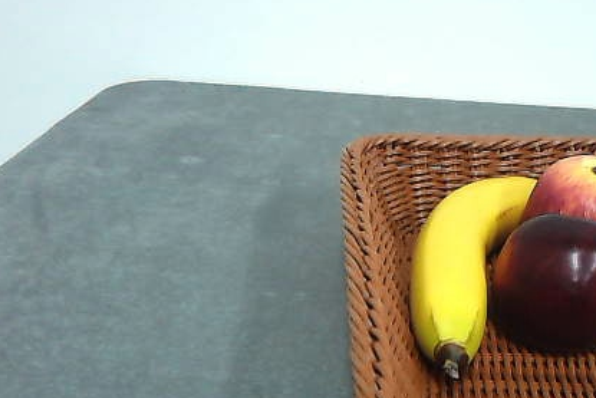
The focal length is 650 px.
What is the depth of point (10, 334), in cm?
32.9
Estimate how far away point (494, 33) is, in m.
0.680
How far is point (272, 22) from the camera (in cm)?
67.1
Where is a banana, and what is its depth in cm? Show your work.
Position in the image: (470, 221)
Edge pixels: (414, 251), (485, 276)
Apparent size = √((485 - 414)² + (276 - 251)²) = 75 px
Physical size ≈ 3.9 cm
Depth = focal length × physical size / apparent size = 650 × 3.9 / 75 = 33.8 cm
